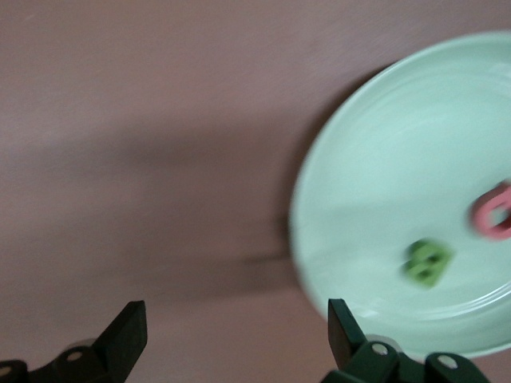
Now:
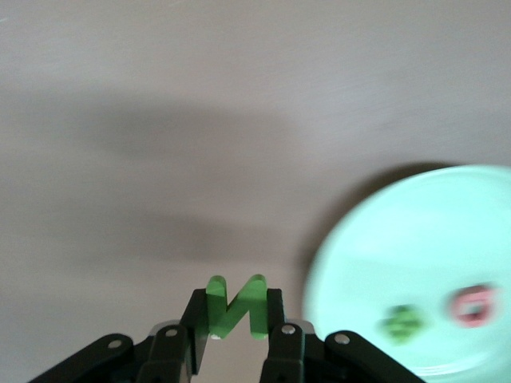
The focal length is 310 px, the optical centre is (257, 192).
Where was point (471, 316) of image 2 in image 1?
[505, 224]
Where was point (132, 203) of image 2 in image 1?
[90, 244]
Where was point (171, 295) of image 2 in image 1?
[170, 321]
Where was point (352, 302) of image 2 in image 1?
[358, 259]
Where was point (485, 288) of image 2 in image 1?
[507, 186]
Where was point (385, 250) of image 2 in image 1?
[369, 190]
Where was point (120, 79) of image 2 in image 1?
[18, 126]
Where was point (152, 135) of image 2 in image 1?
[74, 169]
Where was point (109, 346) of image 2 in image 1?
on the gripper
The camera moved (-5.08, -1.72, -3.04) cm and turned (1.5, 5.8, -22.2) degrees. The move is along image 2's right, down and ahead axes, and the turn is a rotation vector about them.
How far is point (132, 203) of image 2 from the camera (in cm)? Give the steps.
In image 1: (90, 244)
Lens distortion: small
Without the rotation = (90, 244) rotated by (-1.5, -5.8, 22.2) degrees = (38, 178)
Disparity in x = 38 − 132 = -94 px
Pixels from centre = 38 − 257 = -219 px
Depth = (focal length × move right − pixels from centre × move ahead) ÷ disparity = (310 × (-5.08) − (-219) × (-3.04)) ÷ (-94) = (-1574.8 − 665.76) ÷ (-94) = -2240.56 ÷ (-94) = 23.8 cm
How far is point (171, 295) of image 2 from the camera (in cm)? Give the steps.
In image 1: (170, 321)
Lens distortion: small
Without the rotation = (170, 321) rotated by (-1.5, -5.8, 22.2) degrees = (88, 285)
Disparity in x = 88 − 171 = -83 px
Pixels from centre = 88 − 257 = -169 px
Depth = (focal length × move right − pixels from centre × move ahead) ÷ disparity = (310 × (-5.08) − (-169) × (-3.04)) ÷ (-83) = (-1574.8 − 513.76) ÷ (-83) = -2088.56 ÷ (-83) = 25.2 cm
